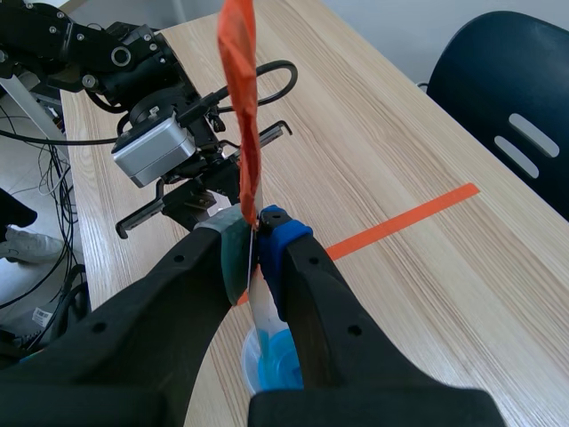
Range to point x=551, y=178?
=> Approximately 60.8 centimetres.
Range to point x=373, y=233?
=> Approximately 46.4 centimetres.
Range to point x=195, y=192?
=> Approximately 27.6 centimetres.
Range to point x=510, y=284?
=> Approximately 41.3 centimetres.
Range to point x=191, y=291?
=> Approximately 8.5 centimetres.
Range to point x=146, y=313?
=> Approximately 6.9 centimetres.
